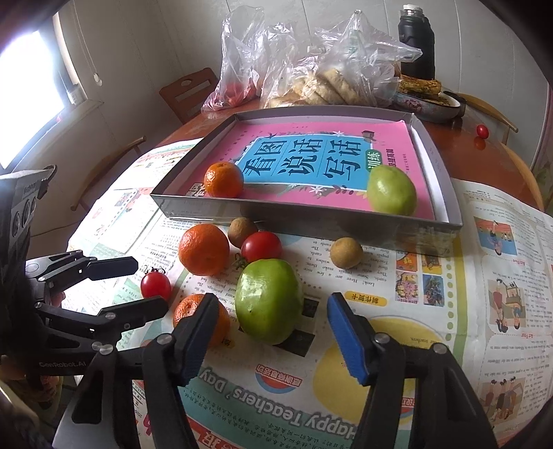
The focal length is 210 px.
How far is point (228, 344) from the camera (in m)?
0.135
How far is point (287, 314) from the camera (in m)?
0.112
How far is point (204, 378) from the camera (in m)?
0.120
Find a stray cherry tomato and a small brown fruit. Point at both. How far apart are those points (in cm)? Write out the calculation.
Stray cherry tomato: pixel (263, 244), depth ~ 15.2 cm
Small brown fruit: pixel (346, 251), depth ~ 14.0 cm
Offset in the image plane ~ 5.7 cm
Depth offset = 15.2 - 14.0 = 1.2 cm
Straight-line distance = sqrt(offset in the image plane**2 + depth offset**2) = sqrt(5.7**2 + 1.2**2) = 5.8 cm
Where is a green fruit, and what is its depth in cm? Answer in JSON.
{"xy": [269, 295], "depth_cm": 11.3}
